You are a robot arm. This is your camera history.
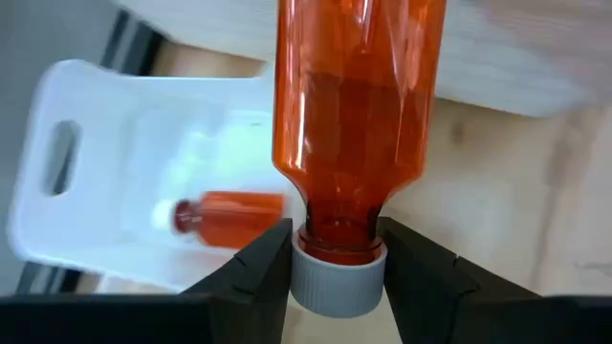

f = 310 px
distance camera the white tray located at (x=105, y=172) About 27.0 cm
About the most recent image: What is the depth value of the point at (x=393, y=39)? About 7.5 cm
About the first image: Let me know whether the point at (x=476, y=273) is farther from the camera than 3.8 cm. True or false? True
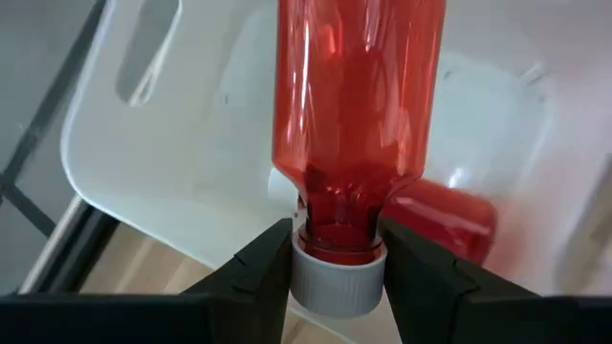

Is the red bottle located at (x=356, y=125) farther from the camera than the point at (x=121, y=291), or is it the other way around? The point at (x=121, y=291)
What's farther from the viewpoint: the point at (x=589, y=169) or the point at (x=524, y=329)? The point at (x=589, y=169)
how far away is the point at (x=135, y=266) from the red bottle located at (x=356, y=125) About 20.0 cm
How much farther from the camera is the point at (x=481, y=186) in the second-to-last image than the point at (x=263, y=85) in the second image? 3.4 cm
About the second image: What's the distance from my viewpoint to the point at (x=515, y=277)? About 16.3 cm
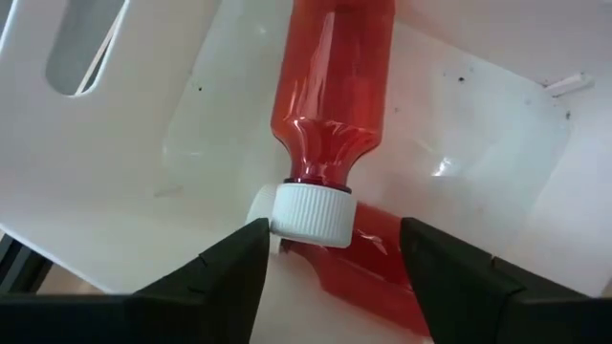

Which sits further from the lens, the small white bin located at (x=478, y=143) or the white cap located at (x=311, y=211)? The small white bin
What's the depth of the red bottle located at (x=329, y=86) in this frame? About 11.2 cm
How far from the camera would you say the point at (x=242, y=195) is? About 16.4 cm
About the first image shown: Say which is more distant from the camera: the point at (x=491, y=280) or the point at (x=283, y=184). The point at (x=283, y=184)
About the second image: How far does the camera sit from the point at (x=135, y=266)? About 21.1 cm
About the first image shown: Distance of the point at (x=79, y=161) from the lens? About 25.0 cm
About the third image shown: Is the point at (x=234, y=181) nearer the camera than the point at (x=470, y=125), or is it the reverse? The point at (x=470, y=125)
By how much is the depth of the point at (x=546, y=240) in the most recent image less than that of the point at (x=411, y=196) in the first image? 8.8 cm
